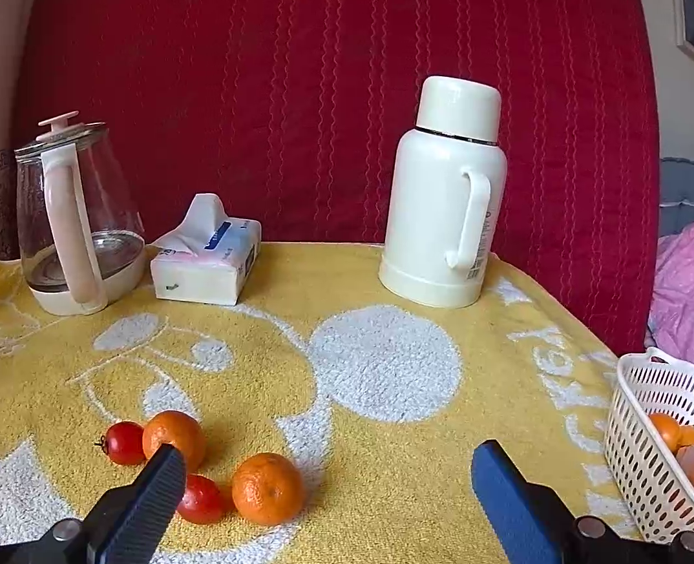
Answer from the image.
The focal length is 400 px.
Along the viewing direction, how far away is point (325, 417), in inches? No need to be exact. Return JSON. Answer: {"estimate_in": 11}
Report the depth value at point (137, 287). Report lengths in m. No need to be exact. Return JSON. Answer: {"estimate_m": 0.40}
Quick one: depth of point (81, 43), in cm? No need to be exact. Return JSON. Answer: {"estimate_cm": 64}
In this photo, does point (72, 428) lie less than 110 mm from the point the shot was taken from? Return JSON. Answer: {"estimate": false}
